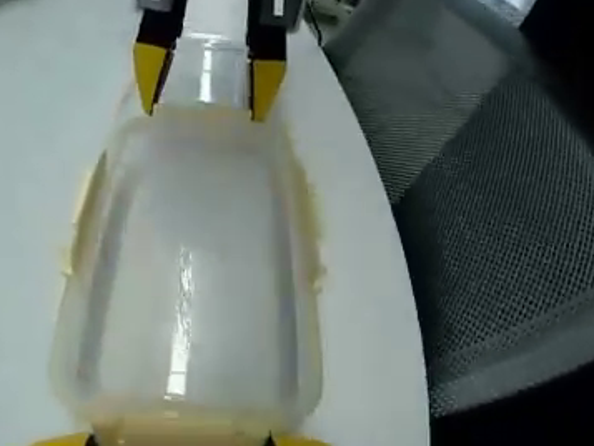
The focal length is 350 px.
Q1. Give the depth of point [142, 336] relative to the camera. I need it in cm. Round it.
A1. 14 centimeters

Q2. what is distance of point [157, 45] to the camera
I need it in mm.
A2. 182 millimeters

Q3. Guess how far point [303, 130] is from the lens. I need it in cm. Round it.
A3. 30 centimeters

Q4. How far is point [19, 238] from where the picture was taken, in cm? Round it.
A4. 17 centimeters

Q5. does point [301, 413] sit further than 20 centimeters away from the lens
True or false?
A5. false

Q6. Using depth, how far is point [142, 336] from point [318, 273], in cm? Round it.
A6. 11 centimeters

